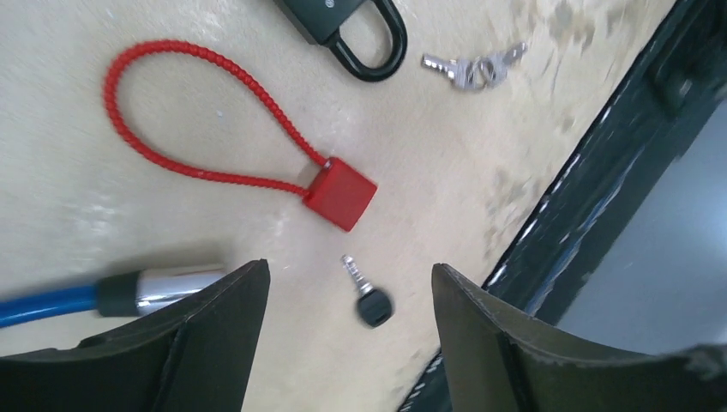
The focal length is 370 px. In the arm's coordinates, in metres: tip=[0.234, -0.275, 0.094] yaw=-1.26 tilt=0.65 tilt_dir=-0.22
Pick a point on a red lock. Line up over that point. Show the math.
Red lock: at (340, 193)
Going straight down, the gripper lands at: (305, 213)
Offset right in the picture ≈ 0.017 m
Offset up in the picture ≈ 0.016 m
Picture right, in the arm's axes = (cos(yaw), sin(yaw)) = (cos(-1.26), sin(-1.26)) = (0.306, -0.952)
Picture up, in the arm's axes = (-sin(yaw), cos(yaw)) = (0.952, 0.306)
Move = offset right × picture right + offset up × picture up = 0.017 × (0.306, -0.952) + 0.016 × (0.952, 0.306) = (0.020, -0.011) m
Goal = tip + move = (0.234, -0.275) + (0.020, -0.011) = (0.254, -0.286) m
Distance to move = √(0.020² + (-0.011)²) = 0.023 m
Already lined up (within 0.02 m)? 0.023 ≥ 0.02, so no
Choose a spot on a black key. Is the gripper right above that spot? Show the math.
Black key: at (370, 300)
Going straight down, the gripper lands at: (305, 213)
Offset right in the picture ≈ 0.043 m
Offset up in the picture ≈ -0.068 m
Picture right, in the arm's axes = (cos(yaw), sin(yaw)) = (cos(-1.26), sin(-1.26)) = (0.306, -0.952)
Picture up, in the arm's axes = (-sin(yaw), cos(yaw)) = (0.952, 0.306)
Move = offset right × picture right + offset up × picture up = 0.043 × (0.306, -0.952) + (-0.068) × (0.952, 0.306) = (-0.052, -0.062) m
Goal = tip + move = (0.234, -0.275) + (-0.052, -0.062) = (0.182, -0.337) m
Distance to move = √((-0.052)² + (-0.062)²) = 0.081 m
Lined up (within 0.02 m)? 0.081 ≥ 0.02, so no
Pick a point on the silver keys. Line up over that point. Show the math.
Silver keys: at (472, 69)
Going straight down, the gripper lands at: (305, 213)
Offset right in the picture ≈ 0.109 m
Offset up in the picture ≈ 0.086 m
Picture right, in the arm's axes = (cos(yaw), sin(yaw)) = (cos(-1.26), sin(-1.26)) = (0.306, -0.952)
Picture up, in the arm's axes = (-sin(yaw), cos(yaw)) = (0.952, 0.306)
Move = offset right × picture right + offset up × picture up = 0.109 × (0.306, -0.952) + 0.086 × (0.952, 0.306) = (0.115, -0.077) m
Goal = tip + move = (0.234, -0.275) + (0.115, -0.077) = (0.349, -0.352) m
Distance to move = √(0.115² + (-0.077)²) = 0.138 m
Already lined up (within 0.02 m)? 0.138 ≥ 0.02, so no
